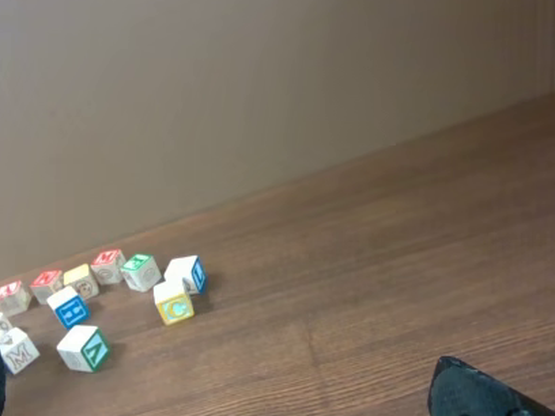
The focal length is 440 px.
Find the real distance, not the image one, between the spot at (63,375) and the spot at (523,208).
45.6 centimeters
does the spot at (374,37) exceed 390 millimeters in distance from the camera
Yes
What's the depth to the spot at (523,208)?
44.3 centimeters
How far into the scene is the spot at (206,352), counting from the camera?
36.9 centimeters
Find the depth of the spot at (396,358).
32.2 centimeters
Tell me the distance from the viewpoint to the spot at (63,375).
38.4 centimeters
